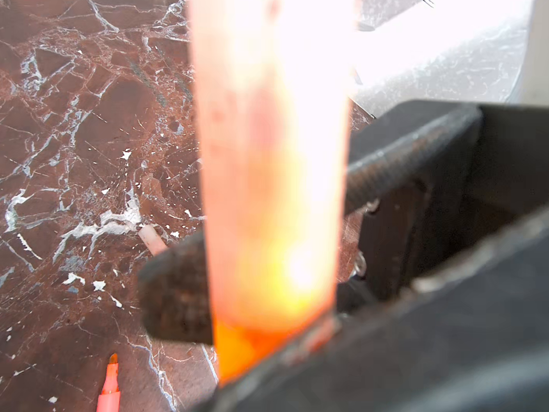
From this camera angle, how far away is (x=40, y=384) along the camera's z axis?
21.2cm

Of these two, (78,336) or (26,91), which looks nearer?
(78,336)

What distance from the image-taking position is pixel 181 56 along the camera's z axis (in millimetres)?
416

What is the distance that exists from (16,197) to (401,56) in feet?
2.071

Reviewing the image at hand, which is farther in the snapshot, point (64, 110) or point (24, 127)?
point (64, 110)

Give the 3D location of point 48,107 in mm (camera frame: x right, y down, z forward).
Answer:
(-266, -108, 303)

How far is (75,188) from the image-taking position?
27.8 centimetres

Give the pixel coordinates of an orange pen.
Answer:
[238,349]

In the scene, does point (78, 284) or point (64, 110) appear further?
point (64, 110)

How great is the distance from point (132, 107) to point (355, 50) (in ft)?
1.503

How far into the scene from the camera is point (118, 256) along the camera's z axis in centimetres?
26.8

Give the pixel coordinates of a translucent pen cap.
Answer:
[272,158]

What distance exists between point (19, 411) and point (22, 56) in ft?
1.172

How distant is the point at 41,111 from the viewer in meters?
0.298

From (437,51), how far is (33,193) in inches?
25.32

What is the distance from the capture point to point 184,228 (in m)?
0.305

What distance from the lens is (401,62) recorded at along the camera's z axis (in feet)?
1.717

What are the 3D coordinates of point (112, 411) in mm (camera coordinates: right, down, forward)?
(-129, 152, 213)

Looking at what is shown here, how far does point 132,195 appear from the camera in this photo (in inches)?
11.73
